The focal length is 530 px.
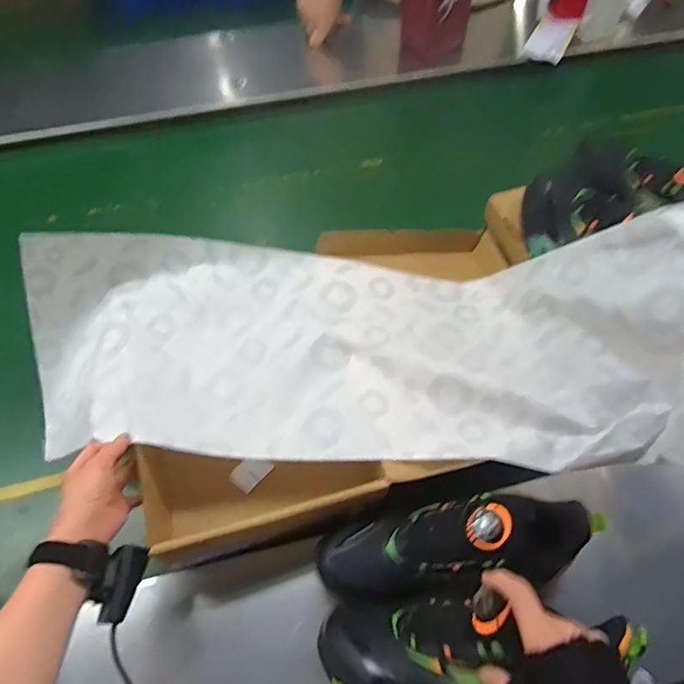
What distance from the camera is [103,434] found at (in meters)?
0.577

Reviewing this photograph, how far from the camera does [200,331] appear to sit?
65.0 centimetres

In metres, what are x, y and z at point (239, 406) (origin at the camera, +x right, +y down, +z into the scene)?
(-0.117, 0.075, 0.609)

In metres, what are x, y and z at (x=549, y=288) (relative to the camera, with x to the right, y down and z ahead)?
(0.252, -0.063, 0.632)

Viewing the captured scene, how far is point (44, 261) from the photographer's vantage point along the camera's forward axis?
609 millimetres

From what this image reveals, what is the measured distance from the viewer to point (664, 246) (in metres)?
0.532

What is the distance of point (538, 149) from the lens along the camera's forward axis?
0.986m

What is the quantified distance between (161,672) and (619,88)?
124.9 centimetres

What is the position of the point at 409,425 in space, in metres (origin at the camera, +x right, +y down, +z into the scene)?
(0.077, 0.095, 0.585)

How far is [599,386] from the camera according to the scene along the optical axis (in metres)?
0.591

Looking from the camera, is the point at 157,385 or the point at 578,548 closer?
the point at 578,548

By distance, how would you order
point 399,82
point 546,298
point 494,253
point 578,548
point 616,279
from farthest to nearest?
point 399,82
point 494,253
point 546,298
point 616,279
point 578,548

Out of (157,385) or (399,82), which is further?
(399,82)

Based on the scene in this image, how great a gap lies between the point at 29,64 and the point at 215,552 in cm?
258.1

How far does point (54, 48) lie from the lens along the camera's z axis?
238.1cm

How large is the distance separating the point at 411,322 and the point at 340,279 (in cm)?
10.8

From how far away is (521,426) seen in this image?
1.924 feet

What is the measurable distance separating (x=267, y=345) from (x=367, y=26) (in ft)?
2.970

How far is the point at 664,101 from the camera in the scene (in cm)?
101.3

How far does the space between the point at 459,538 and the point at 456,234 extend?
45.0 cm

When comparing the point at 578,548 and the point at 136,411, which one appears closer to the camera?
the point at 578,548

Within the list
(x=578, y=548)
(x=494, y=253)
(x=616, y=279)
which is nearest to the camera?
(x=578, y=548)

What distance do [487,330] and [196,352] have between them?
360 millimetres
